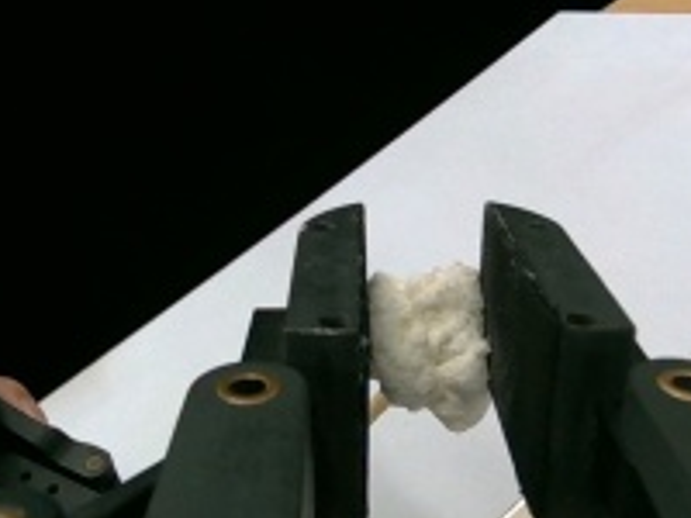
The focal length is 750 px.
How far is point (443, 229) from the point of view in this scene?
1.401 feet

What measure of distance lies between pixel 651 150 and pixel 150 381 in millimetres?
317

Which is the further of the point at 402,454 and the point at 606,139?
the point at 606,139

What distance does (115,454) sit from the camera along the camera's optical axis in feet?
1.379

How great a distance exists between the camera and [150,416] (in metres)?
0.434

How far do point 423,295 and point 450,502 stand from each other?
0.655 feet

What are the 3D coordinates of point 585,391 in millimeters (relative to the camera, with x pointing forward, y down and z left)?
(75, 13, -24)

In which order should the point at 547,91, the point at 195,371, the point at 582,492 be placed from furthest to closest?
1. the point at 547,91
2. the point at 195,371
3. the point at 582,492

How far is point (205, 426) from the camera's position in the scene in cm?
6.6

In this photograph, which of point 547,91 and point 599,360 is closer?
point 599,360

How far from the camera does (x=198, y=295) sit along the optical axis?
521 millimetres

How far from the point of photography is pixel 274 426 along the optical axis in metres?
0.066

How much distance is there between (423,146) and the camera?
1.728 feet

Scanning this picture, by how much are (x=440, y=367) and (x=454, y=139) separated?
1.419ft

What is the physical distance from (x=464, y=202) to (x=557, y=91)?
115 mm

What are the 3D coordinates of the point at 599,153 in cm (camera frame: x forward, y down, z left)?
(40.5, -5.8, -13.9)

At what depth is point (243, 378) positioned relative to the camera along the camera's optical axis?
0.238 ft

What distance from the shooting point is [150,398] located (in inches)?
17.62

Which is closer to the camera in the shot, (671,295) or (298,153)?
(671,295)

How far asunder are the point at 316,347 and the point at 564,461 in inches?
1.11

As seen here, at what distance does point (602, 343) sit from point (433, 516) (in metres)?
0.222

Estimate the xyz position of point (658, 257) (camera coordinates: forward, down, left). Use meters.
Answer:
(0.319, -0.001, -0.134)

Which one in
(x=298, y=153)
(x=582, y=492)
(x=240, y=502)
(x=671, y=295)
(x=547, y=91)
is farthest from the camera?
(x=298, y=153)
